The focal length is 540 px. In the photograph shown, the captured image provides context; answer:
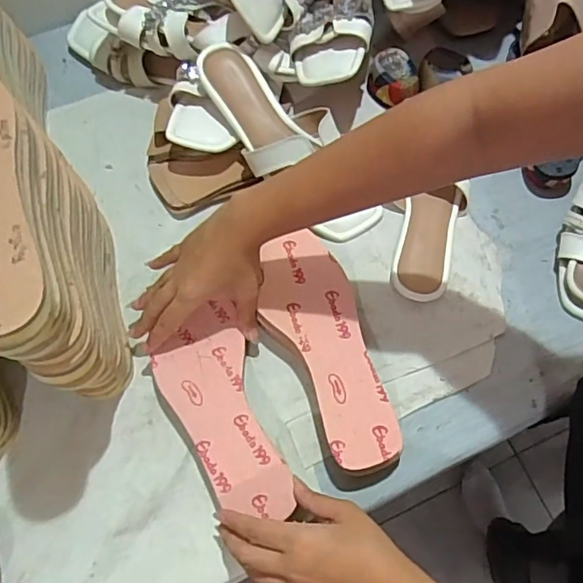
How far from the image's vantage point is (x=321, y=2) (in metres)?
0.58

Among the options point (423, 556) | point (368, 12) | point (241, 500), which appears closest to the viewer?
point (241, 500)

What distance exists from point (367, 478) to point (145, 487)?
18.8 cm

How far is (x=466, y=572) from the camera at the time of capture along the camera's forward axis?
1.08 meters

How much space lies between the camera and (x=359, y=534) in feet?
1.23

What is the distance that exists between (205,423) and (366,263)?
0.706 ft

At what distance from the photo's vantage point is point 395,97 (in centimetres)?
58.8

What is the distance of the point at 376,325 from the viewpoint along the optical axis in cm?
51.4

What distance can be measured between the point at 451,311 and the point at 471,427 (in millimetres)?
112

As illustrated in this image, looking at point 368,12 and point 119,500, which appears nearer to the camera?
point 119,500

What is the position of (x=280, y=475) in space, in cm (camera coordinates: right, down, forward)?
(-0.6, 14.9, 43.9)

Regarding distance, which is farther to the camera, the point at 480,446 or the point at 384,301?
the point at 384,301

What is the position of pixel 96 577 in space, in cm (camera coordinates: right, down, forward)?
(-15.0, 22.6, 44.8)

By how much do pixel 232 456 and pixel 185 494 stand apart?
0.06m

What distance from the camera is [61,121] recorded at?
0.65 metres

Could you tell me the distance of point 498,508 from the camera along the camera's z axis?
3.619 ft

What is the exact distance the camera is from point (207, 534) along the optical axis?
0.45 m

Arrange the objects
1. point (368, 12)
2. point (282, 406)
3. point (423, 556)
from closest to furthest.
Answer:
1. point (282, 406)
2. point (368, 12)
3. point (423, 556)

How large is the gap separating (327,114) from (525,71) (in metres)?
0.26

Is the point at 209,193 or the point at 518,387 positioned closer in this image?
the point at 518,387

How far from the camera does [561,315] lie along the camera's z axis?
0.49 meters

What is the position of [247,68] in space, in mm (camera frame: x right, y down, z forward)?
(-43, -234, 576)

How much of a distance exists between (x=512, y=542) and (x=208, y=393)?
1.058 feet
